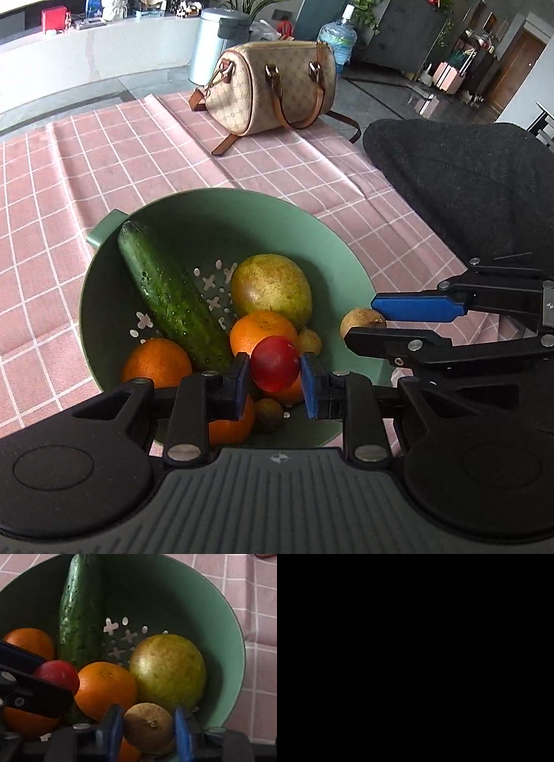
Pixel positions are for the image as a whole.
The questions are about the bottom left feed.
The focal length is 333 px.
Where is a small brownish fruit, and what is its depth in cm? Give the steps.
Location: (149, 727)
Edge pixels: (148, 702), (148, 755)
Apparent span = 755 - 702 = 53 px
Physical span ~ 2.3 cm
Depth = focal length * physical span / apparent span = 333 * 2.3 / 53 = 14.5 cm
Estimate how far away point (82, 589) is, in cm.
25.0
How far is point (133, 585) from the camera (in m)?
0.29
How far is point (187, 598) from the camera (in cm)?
27.1
